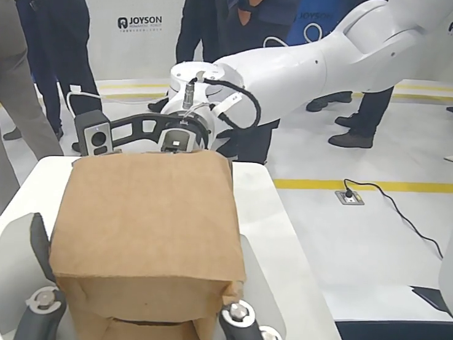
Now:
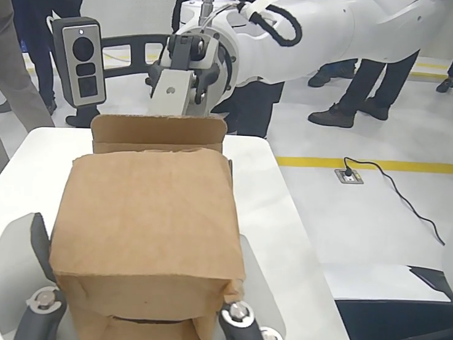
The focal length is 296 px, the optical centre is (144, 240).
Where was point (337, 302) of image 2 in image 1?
[338, 323]
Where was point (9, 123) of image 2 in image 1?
[19, 149]
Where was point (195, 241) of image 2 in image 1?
moved
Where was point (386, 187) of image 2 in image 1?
[388, 208]
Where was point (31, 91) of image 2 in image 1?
[41, 121]
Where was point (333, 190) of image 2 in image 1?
[334, 211]
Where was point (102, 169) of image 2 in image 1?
moved
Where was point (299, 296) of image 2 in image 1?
[299, 317]
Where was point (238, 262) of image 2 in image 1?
moved
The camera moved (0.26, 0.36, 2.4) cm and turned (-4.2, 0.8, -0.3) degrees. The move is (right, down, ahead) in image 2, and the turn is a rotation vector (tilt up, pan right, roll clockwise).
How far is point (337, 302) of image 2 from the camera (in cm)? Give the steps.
In image 1: (338, 323)
Lens distortion: too large to triangulate
Estimated depth ≈ 68.5 cm
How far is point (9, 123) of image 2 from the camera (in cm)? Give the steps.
In image 1: (19, 149)
Lens distortion: small
Without the rotation = (19, 149) rotated by (4.2, -0.8, 0.3) degrees = (11, 123)
Parallax in x = 11 − 9 = 2 px, too small to triangulate
Estimated depth ≈ 211.7 cm
